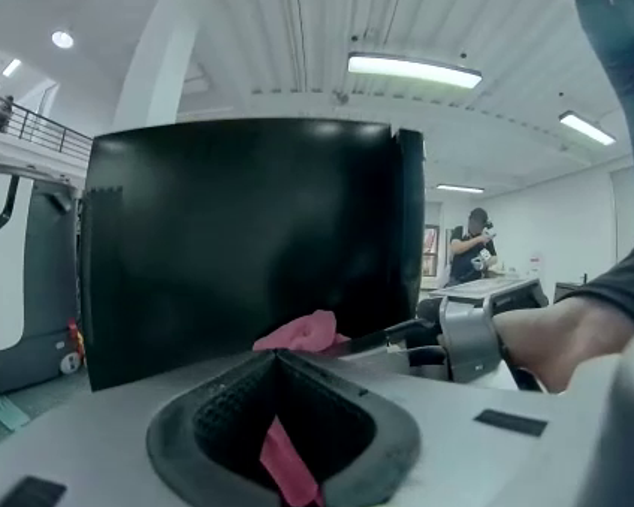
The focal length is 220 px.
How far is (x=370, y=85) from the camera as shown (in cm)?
219.7

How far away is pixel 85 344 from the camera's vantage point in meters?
0.189

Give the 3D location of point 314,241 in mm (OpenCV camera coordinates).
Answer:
(-2, -11, 209)

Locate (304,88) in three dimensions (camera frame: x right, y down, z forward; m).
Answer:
(-0.080, -1.948, 2.300)

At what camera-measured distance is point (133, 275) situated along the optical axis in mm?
192

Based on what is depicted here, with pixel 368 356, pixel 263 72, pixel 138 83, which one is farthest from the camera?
pixel 263 72

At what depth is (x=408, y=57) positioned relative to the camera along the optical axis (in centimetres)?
140.1

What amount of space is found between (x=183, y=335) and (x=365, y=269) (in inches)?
7.77

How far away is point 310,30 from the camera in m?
1.446

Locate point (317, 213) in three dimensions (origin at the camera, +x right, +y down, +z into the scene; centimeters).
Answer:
(0.1, -3.7, 20.7)

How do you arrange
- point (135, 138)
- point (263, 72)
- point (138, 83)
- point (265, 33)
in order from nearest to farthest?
point (135, 138) < point (138, 83) < point (265, 33) < point (263, 72)

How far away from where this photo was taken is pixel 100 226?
183 millimetres

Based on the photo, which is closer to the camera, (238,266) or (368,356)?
(368,356)

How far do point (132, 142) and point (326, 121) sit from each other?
21.4 centimetres

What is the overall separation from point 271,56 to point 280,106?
672mm

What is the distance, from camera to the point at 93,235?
0.599ft

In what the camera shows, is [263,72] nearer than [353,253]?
No

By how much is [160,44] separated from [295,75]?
1.650 m

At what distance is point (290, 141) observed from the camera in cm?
19.7

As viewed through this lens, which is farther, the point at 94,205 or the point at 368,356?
the point at 94,205

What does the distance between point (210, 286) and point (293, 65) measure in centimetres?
260.0

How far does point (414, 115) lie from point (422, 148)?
114.35 inches

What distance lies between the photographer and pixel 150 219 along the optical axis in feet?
0.620
